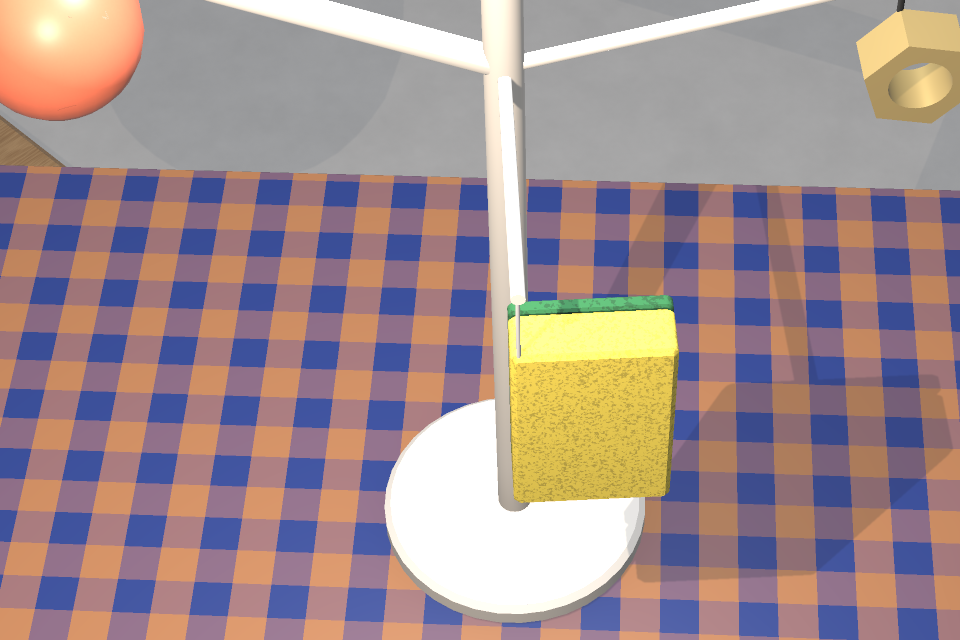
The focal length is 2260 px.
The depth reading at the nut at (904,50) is 0.836 m.
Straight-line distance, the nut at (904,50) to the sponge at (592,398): 0.173 m.
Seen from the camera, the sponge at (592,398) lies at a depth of 0.837 m.
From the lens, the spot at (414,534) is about 1.081 m away.
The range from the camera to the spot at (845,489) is 1.107 m.
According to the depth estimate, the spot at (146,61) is 2.628 m from the camera.
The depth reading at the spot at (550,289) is 1.191 m.
